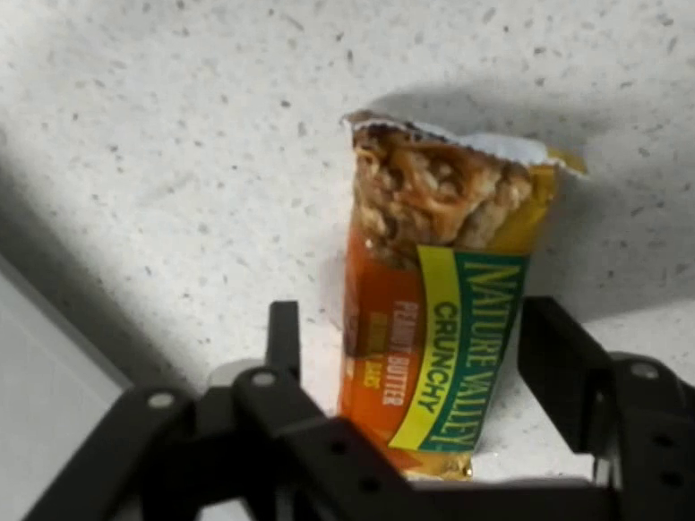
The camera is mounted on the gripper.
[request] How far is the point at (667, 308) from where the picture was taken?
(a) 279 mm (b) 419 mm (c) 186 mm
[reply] c
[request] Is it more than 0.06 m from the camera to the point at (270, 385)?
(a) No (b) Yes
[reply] b
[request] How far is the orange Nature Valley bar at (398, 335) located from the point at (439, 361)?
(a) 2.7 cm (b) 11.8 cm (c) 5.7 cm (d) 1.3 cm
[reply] d
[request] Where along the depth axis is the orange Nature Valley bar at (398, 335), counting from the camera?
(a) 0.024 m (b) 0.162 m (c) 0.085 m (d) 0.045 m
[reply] b
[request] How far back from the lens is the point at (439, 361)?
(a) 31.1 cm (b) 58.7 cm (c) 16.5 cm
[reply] c
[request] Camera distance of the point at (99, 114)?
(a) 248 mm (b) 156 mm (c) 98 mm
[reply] b
